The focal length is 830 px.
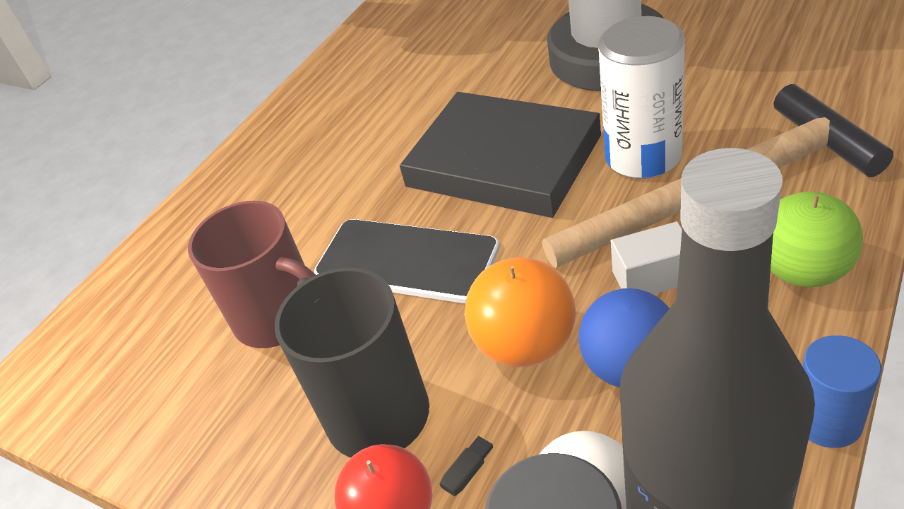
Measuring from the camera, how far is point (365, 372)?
0.500 meters

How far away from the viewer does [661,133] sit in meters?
0.674

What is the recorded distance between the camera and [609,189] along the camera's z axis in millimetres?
710

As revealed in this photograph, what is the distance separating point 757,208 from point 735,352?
66 mm

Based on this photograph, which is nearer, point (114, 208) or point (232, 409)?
point (232, 409)

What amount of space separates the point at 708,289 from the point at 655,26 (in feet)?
1.401

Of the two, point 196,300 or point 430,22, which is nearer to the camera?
point 196,300

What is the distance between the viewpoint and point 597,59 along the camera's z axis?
788mm

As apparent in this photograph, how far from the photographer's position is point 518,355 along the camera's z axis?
55.8 cm

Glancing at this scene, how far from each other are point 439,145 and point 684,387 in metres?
0.479

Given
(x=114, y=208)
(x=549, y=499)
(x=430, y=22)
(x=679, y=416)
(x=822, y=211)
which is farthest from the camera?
(x=114, y=208)

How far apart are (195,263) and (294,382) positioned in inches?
4.51

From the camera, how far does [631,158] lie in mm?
693

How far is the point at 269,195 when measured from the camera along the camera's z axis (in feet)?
2.584

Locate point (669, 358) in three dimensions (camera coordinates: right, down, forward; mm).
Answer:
(81, 39, 309)

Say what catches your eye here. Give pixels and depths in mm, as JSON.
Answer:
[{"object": "cylinder", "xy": [840, 388], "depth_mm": 470}, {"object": "mug", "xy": [361, 378], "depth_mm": 502}]

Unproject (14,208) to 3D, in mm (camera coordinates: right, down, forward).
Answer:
(-1261, -131, 2386)

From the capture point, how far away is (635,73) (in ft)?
2.077
